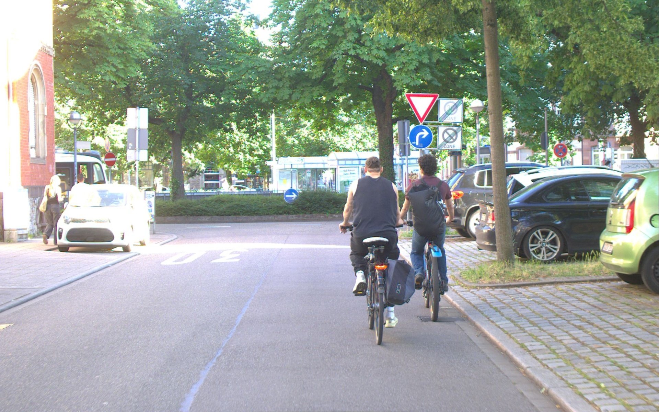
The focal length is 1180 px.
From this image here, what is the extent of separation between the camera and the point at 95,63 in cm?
3911

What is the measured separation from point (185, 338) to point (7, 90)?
63.6 feet

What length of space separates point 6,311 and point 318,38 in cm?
2981

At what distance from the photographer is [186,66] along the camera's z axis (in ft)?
152

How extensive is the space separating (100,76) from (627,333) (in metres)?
37.6

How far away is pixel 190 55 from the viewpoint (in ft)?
150

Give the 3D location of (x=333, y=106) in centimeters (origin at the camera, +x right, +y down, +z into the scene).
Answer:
(26, -400, 4951)

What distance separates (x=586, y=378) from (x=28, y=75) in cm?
2416

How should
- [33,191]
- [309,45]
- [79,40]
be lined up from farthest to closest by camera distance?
[309,45] > [79,40] > [33,191]

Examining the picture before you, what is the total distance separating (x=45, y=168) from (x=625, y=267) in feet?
70.7

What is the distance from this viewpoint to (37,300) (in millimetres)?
15893

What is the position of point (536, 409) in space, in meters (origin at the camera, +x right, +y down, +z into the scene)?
(1.43, 1.41, 8.04)

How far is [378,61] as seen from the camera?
51107mm

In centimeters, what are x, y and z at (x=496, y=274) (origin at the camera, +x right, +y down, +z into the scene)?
(231, 99, 1605)

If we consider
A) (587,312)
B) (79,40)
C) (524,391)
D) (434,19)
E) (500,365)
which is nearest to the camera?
(524,391)

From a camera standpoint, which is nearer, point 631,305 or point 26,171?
point 631,305

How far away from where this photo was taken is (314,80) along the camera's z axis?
4491 cm

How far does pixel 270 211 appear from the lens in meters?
45.7

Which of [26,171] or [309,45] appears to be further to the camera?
[309,45]

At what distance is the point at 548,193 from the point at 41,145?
16973 mm

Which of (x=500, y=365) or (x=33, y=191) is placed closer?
(x=500, y=365)

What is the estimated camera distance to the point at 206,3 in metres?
45.5

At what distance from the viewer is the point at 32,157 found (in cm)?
3065
